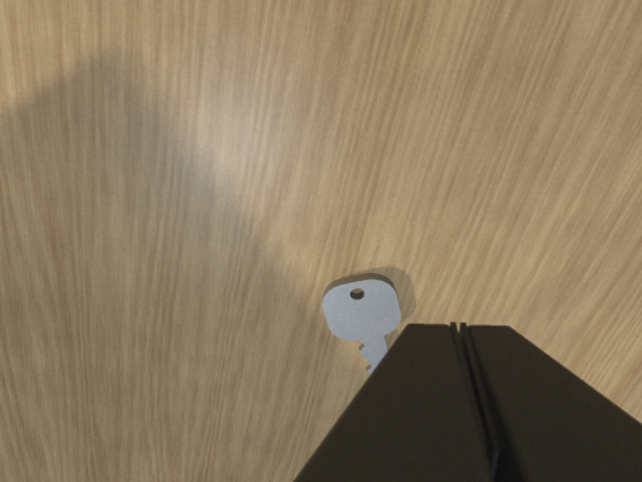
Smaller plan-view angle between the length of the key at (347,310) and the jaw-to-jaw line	77°
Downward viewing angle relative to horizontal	57°
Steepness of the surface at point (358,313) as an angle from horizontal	0°
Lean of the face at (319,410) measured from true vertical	90°
